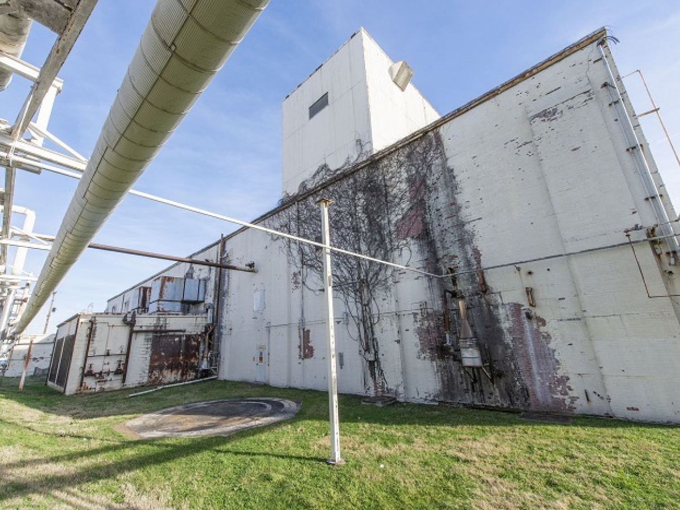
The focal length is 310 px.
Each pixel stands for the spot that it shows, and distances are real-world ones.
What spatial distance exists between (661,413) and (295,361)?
1102 centimetres

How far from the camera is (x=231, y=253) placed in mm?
18594

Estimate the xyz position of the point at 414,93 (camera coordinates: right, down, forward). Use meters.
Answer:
(4.29, -9.28, 17.63)

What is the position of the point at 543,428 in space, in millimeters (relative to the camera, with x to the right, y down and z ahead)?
(3843, 3291, 5832)

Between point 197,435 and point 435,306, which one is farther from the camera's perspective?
point 435,306

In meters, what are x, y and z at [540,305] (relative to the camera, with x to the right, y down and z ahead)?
(4.91, 1.25, 7.56)

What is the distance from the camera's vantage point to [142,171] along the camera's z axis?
8.81ft

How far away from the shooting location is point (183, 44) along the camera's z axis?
154cm

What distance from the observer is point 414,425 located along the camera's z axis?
6.55 m

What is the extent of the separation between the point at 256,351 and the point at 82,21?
14359 mm

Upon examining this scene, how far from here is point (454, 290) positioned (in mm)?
8908

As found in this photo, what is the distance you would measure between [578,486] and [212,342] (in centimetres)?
1765

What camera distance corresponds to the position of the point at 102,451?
533 centimetres

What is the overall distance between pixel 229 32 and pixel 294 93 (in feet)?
64.1

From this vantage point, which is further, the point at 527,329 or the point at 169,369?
the point at 169,369

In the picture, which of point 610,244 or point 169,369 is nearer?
point 610,244

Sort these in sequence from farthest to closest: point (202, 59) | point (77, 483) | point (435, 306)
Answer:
point (435, 306), point (77, 483), point (202, 59)

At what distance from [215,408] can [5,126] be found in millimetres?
8101

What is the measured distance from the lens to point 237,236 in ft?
59.9

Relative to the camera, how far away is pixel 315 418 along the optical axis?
7.40m

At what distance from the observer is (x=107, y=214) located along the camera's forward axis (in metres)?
3.49

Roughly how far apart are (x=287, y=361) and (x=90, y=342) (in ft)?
30.4

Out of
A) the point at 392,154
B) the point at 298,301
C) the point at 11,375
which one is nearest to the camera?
the point at 392,154
